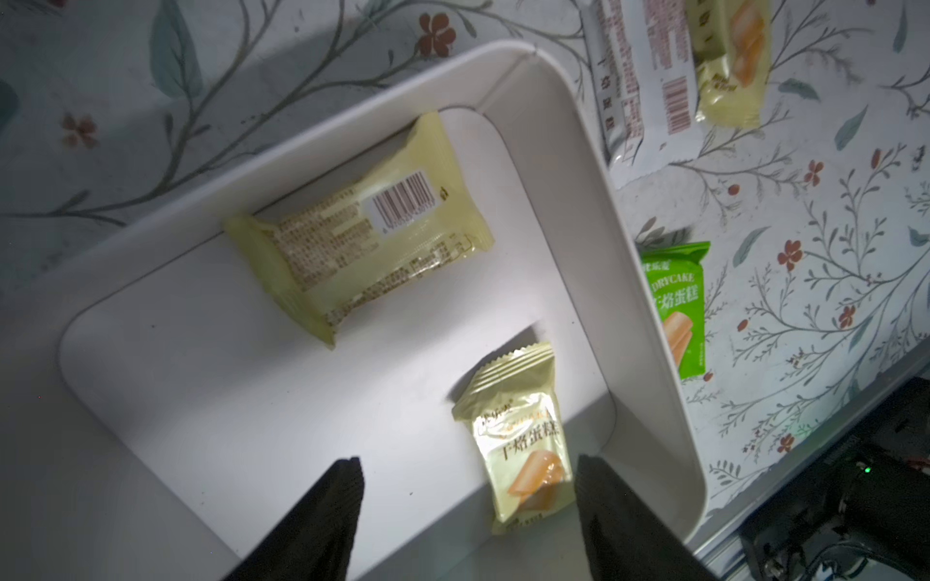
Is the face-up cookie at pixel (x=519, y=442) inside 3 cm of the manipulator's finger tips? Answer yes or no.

no

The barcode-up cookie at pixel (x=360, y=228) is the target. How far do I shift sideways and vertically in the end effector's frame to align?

3.7 cm to the left / 5.4 cm up

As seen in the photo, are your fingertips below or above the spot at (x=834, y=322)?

below

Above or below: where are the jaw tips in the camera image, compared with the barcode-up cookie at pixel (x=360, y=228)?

below

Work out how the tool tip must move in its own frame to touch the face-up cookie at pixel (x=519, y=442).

2.5 cm to the right / 3.7 cm down / 4.1 cm forward

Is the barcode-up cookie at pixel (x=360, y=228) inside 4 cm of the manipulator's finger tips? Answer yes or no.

no

